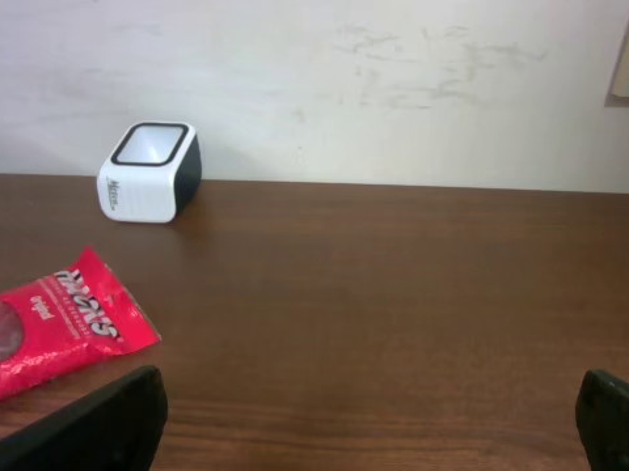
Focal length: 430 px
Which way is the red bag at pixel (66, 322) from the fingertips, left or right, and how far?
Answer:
left 225 mm
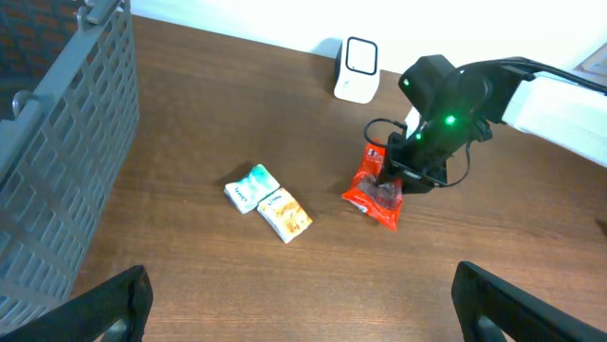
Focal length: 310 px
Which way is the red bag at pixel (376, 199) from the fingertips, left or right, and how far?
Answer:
right 120 mm
